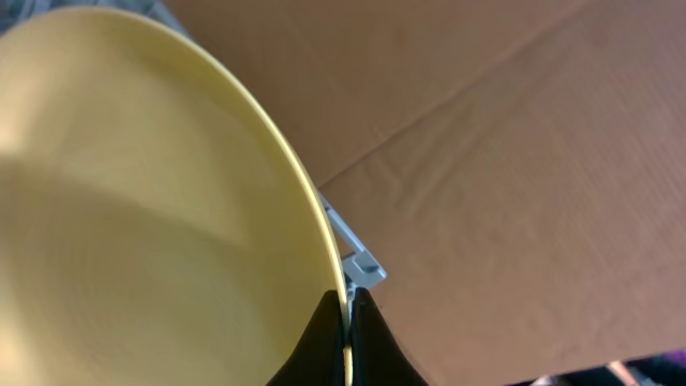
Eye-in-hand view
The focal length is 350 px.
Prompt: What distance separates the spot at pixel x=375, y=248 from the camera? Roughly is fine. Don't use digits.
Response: Fifty centimetres.

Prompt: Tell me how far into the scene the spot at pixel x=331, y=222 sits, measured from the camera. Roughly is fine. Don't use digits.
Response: Forty-one centimetres.

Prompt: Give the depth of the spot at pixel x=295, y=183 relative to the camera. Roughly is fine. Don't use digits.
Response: Thirteen centimetres.

